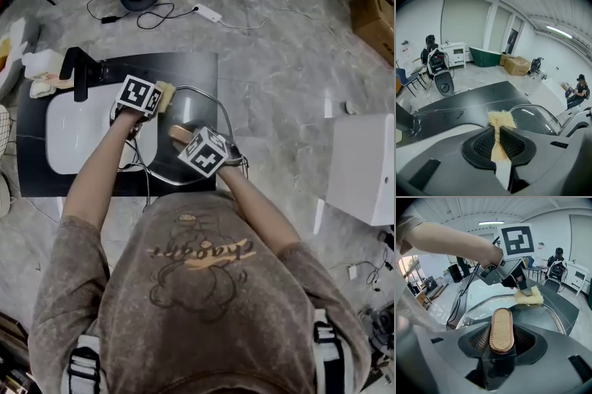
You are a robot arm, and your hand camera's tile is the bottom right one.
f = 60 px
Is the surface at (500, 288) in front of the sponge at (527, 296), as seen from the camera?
no
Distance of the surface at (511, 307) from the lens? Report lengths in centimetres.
~19.4 cm
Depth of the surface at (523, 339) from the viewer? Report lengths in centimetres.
~6.3 cm
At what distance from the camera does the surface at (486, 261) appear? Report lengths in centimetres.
~11.9 cm
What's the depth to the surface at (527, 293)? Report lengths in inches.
~6.0 in
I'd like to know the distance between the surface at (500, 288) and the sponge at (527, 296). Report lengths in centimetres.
~19.4 cm
